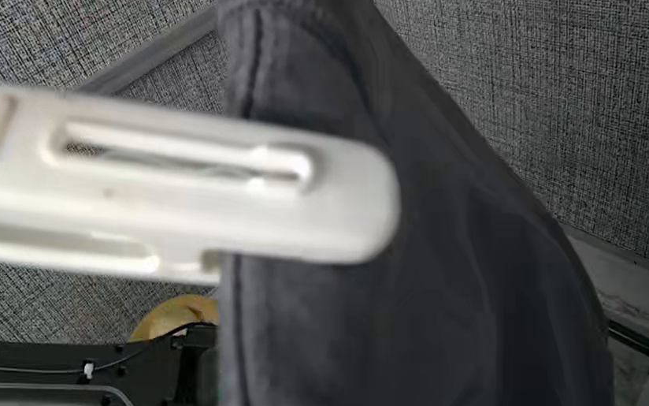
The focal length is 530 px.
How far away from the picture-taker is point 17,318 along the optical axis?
771 millimetres

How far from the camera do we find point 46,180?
0.196ft

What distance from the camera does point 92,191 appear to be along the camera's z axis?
0.200ft

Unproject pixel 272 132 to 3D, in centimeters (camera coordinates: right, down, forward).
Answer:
(-0.7, -0.9, 6.7)

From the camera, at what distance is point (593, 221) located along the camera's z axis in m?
0.828

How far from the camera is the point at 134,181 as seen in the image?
6.3 cm

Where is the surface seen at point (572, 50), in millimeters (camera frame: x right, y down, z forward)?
(320, -188, 691)

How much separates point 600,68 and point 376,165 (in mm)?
715

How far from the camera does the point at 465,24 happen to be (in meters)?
0.793

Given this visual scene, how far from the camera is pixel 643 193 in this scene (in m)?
0.734

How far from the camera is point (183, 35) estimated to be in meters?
0.775

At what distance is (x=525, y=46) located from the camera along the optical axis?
0.741 metres

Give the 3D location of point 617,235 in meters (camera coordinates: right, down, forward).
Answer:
(0.431, 0.041, 0.807)
